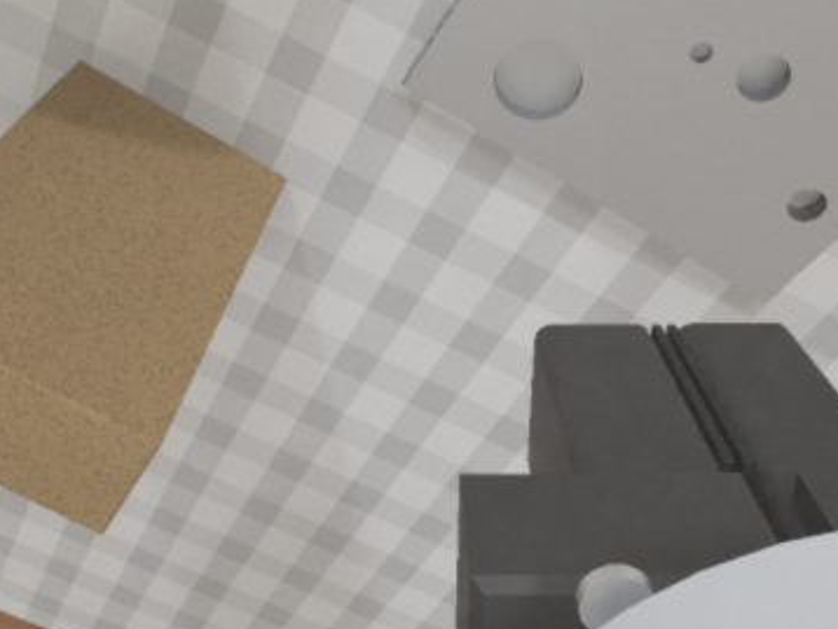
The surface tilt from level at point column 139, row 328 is 90 degrees.
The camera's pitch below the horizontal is 52 degrees.
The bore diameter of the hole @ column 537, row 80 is 1in.
